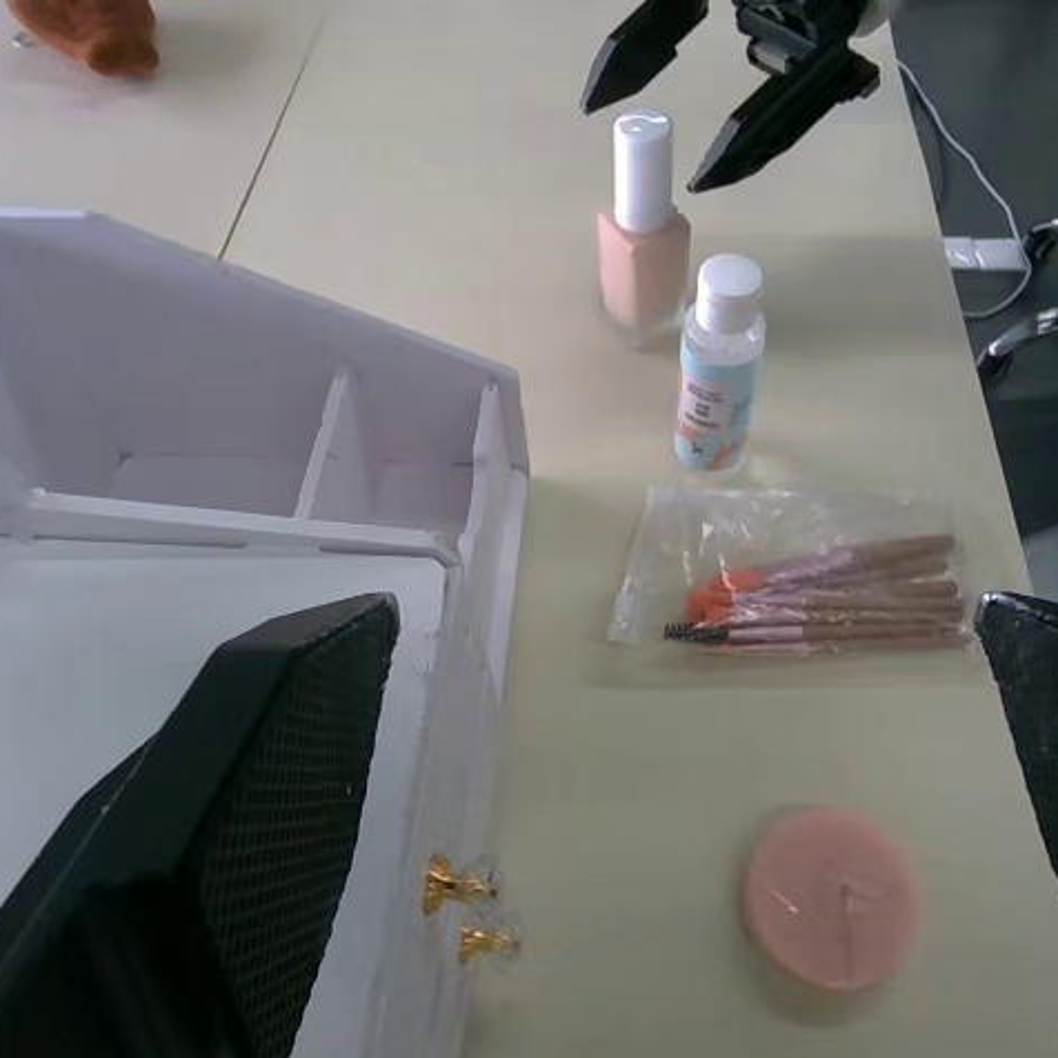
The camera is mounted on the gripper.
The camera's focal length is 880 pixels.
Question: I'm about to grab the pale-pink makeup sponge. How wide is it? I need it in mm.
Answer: 53 mm

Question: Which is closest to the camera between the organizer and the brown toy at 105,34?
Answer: the organizer

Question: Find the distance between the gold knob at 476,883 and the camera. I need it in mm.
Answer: 204 mm

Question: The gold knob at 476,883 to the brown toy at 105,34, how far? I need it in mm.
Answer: 576 mm

